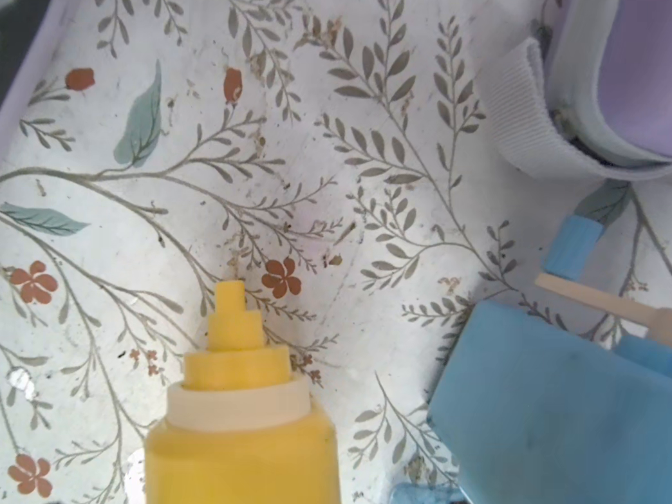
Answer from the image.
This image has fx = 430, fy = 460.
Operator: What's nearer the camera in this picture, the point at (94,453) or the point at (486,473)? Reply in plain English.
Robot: That would be the point at (486,473).
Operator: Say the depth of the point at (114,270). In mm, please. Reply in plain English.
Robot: That's 144 mm.
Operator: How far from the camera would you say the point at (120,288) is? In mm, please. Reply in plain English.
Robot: 145 mm.
